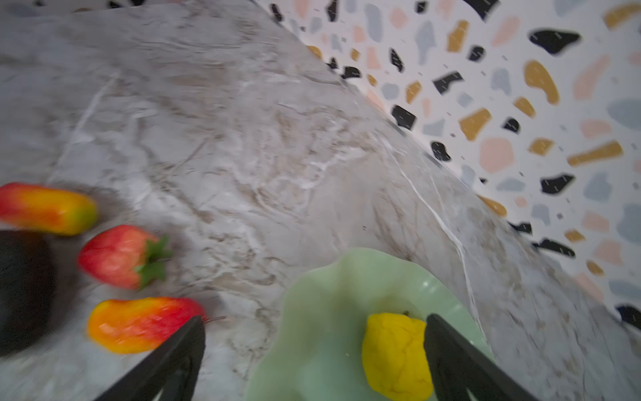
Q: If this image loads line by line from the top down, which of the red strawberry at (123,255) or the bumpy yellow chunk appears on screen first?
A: The red strawberry
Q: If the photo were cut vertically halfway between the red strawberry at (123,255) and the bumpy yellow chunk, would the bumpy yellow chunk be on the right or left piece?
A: Right
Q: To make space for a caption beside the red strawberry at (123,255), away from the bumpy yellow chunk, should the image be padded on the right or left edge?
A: Left
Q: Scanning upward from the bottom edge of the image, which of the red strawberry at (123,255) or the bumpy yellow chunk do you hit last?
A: The red strawberry
